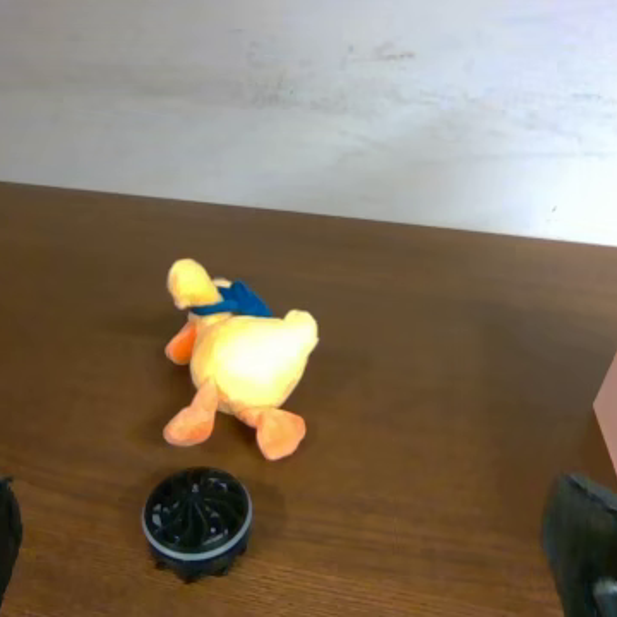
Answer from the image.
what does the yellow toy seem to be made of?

soft plush fabric

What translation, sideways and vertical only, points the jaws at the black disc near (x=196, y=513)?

41 mm left; 128 mm down.

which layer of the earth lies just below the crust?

the mantle

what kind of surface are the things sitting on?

they're on a brown surface that looks like wood.

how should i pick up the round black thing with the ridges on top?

grip it gently by its outer sides and lift it straight up.

